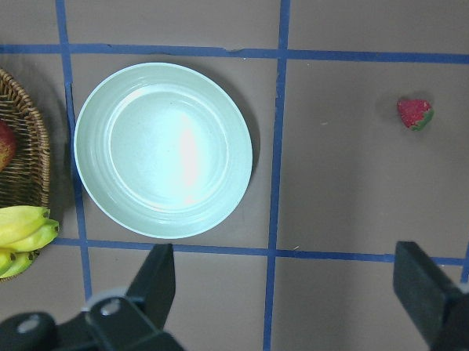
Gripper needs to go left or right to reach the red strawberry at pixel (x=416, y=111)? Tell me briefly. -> right
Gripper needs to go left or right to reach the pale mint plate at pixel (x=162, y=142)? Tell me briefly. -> left
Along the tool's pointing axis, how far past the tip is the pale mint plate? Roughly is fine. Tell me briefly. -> 26 cm.
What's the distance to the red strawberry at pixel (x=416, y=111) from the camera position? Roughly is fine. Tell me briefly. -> The red strawberry at pixel (x=416, y=111) sits about 37 cm away.
